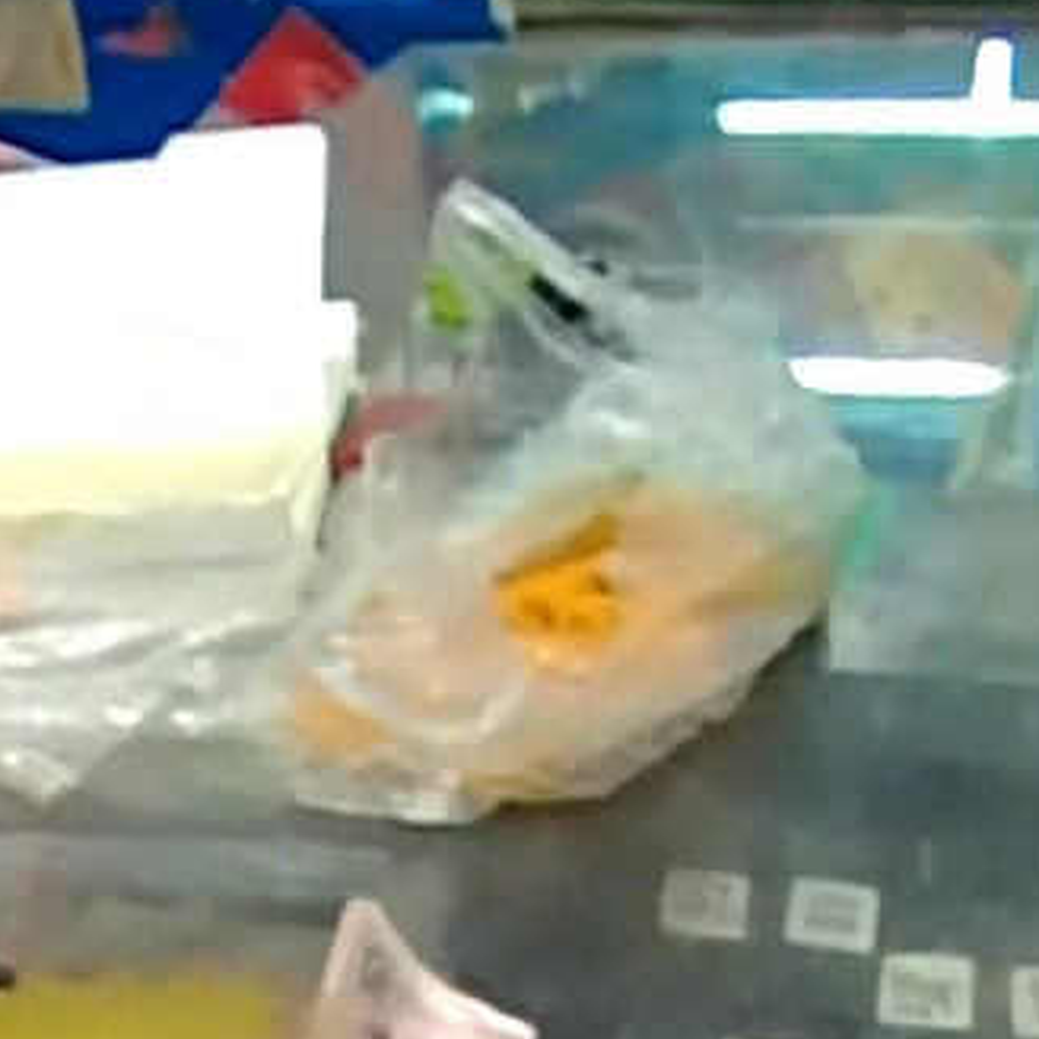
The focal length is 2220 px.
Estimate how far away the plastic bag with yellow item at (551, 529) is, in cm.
75.9
